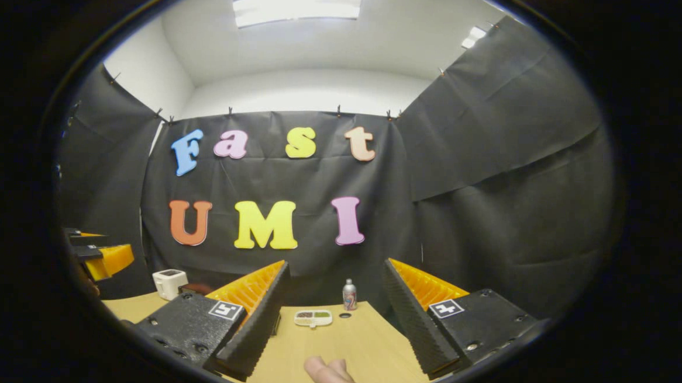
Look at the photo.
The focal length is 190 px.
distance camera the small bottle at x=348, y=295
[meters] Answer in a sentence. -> It's roughly 0.750 m from the lens.
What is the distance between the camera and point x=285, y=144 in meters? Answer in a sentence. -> The depth is 1.106 m.
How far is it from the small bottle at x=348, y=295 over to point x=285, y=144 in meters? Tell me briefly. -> ~1.022 m
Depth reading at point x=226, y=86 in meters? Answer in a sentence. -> That's 1.572 m.
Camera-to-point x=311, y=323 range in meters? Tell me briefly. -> 0.583 m from the camera.
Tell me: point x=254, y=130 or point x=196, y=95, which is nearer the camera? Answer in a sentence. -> Point x=254, y=130 is nearer.
